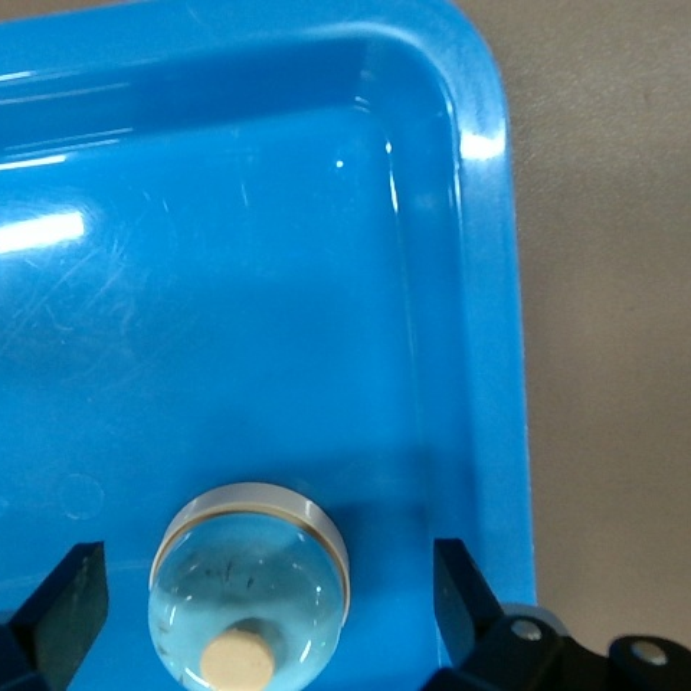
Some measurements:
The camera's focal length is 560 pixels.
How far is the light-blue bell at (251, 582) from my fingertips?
0.014 m
